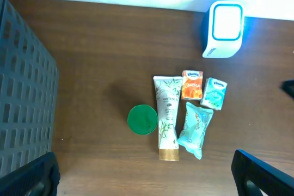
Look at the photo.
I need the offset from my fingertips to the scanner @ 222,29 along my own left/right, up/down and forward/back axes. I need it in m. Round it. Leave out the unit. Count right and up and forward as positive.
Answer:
(+0.19, +0.03, +0.40)
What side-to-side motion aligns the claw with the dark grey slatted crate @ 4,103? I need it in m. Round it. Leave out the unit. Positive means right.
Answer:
-0.20
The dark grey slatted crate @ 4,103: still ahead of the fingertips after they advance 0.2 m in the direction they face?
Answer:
no
